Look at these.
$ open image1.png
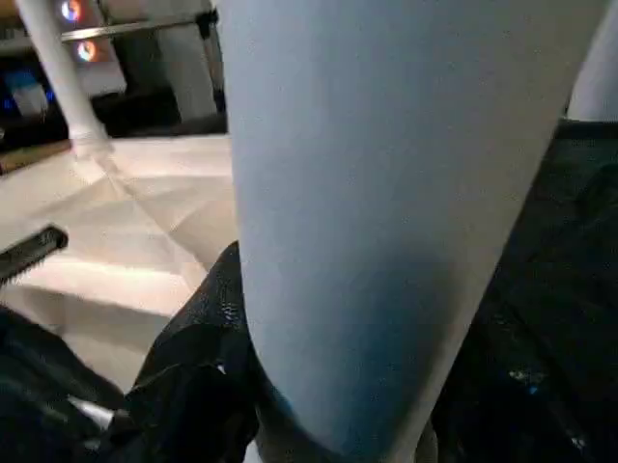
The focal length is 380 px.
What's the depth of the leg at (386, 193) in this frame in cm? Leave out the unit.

4.8

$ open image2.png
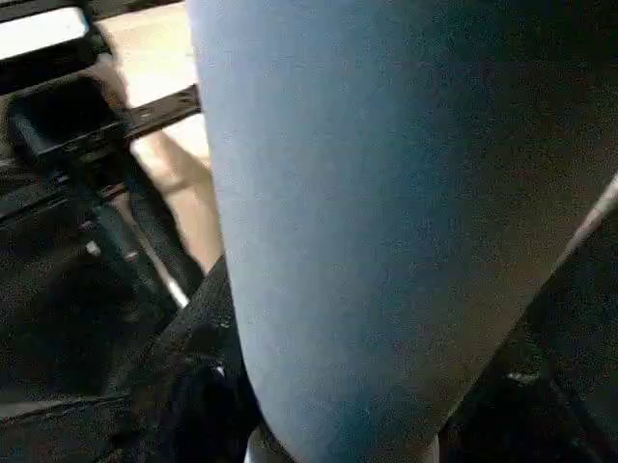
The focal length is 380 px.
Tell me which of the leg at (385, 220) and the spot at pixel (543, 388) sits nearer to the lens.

leg at (385, 220)

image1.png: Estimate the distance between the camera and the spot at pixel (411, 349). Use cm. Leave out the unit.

6.1

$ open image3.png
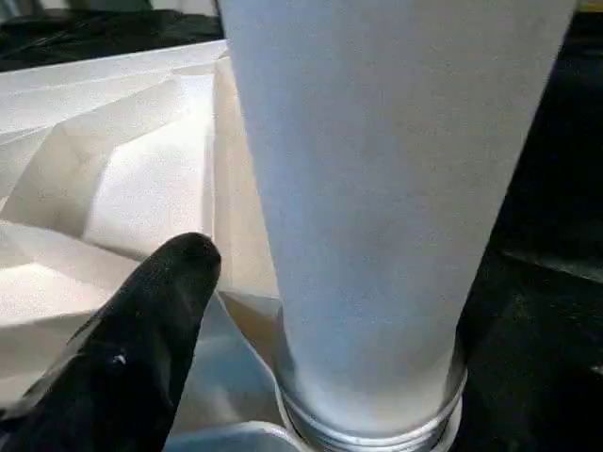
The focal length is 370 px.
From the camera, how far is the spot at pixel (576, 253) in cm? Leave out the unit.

16.9

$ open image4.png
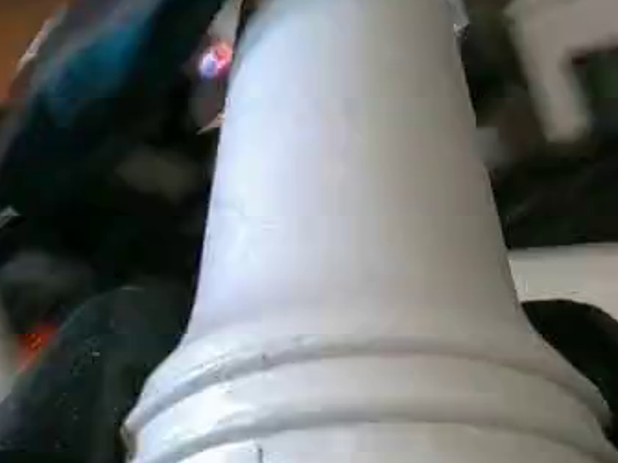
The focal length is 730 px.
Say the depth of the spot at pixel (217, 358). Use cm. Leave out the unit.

6.6

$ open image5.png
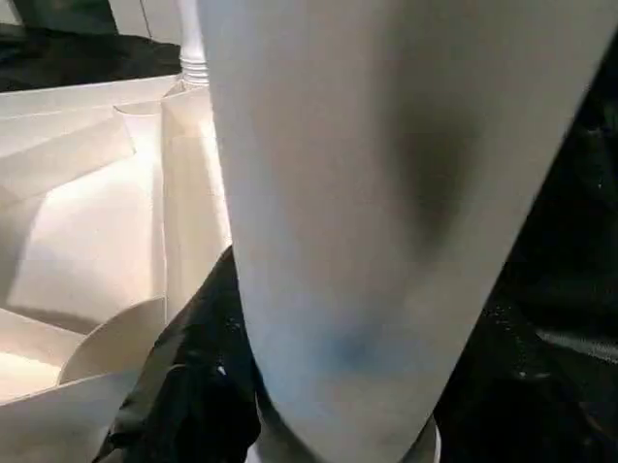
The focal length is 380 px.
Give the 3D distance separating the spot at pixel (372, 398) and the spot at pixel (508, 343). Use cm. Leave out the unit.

2.6

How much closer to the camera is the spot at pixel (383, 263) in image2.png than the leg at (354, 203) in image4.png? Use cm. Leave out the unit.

3.4

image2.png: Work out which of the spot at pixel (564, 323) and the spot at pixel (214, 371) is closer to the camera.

spot at pixel (214, 371)

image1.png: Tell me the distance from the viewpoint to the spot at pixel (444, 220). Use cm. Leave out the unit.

5.0

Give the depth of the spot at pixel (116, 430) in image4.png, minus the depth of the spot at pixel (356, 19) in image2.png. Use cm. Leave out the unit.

3.7

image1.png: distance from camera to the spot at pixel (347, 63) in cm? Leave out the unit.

4.2

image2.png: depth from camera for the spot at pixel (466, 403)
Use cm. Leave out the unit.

7.4

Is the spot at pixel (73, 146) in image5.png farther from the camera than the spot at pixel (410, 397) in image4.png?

Yes

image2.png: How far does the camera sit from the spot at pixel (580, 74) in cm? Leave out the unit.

3.5

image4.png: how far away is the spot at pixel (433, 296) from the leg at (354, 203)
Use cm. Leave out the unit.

1.5

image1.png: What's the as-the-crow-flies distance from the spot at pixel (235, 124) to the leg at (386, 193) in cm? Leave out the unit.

2.4

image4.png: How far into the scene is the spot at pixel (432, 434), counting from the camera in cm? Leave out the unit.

6.0

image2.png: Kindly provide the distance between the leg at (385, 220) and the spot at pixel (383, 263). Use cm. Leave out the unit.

0.6

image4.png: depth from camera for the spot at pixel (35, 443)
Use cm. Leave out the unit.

6.8

